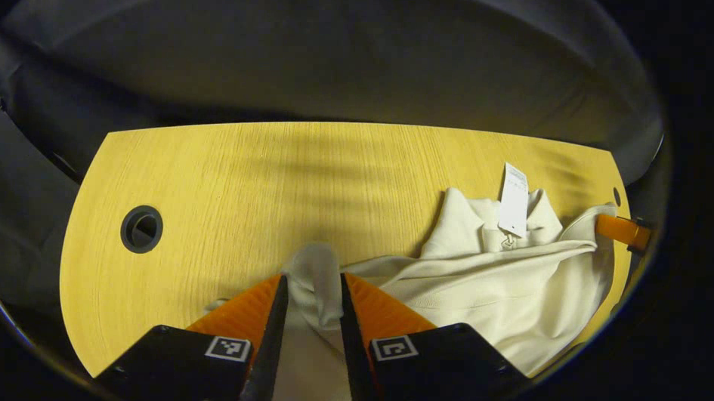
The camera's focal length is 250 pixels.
lens-to-point at [197, 327] distance: 7 centimetres
lens-to-point at [354, 300] distance: 12 centimetres
lens-to-point at [188, 221] distance: 18 centimetres
